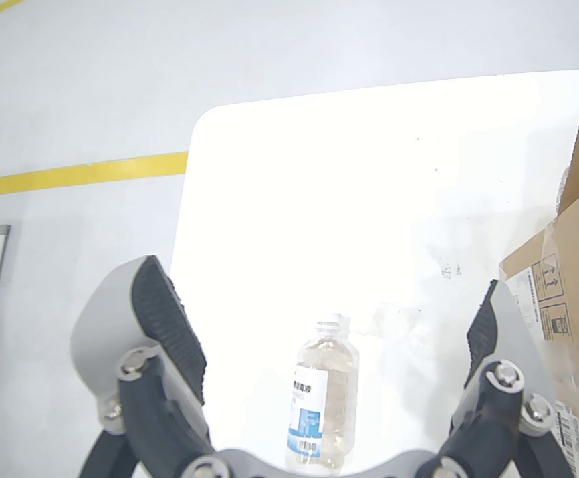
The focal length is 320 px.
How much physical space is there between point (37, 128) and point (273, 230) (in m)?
1.896

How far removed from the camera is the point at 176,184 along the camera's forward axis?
1.363 meters

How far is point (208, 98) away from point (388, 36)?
0.769 m

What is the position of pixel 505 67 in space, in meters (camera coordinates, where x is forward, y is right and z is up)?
(1.060, 0.749, 0.605)

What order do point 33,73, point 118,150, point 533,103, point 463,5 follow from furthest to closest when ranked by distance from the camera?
point 33,73, point 118,150, point 463,5, point 533,103

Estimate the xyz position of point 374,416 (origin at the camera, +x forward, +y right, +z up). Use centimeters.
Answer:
(36.1, 10.2, -21.6)

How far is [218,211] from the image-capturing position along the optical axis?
0.515m

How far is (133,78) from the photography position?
5.330 feet

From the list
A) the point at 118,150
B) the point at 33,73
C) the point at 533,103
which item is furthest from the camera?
the point at 33,73

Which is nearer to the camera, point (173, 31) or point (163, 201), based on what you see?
point (163, 201)

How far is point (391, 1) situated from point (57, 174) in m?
1.660

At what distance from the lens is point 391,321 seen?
0.386 meters

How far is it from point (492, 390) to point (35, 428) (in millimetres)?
1739

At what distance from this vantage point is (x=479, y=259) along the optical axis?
1.216ft

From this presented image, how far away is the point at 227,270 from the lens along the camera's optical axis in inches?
18.93

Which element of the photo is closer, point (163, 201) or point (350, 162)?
point (350, 162)

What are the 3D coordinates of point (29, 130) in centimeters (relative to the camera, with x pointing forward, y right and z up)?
(178.4, -134.3, 55.9)

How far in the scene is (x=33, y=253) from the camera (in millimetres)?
1527

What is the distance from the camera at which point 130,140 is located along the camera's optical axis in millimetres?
1521

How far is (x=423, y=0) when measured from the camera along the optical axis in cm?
124.0

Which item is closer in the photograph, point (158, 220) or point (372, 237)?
point (372, 237)

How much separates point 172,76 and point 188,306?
139.3 centimetres

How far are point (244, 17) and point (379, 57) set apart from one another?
67.3 centimetres
